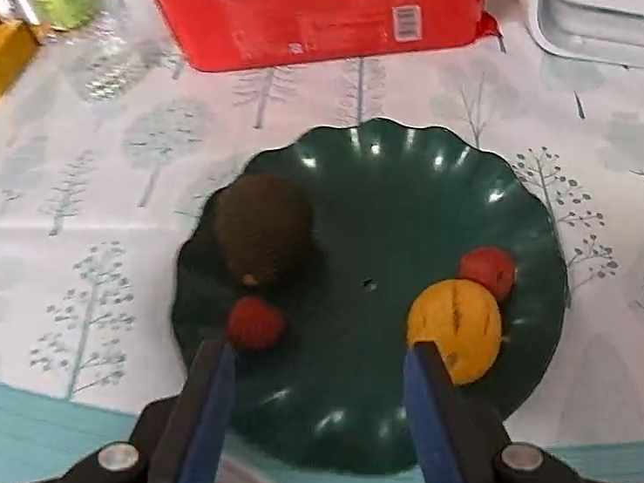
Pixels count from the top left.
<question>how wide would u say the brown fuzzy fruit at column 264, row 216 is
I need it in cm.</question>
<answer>5.8</answer>
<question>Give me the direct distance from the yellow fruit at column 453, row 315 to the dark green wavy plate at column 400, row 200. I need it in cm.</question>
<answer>11.9</answer>
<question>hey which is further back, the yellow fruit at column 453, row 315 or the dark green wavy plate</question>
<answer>dark green wavy plate</answer>
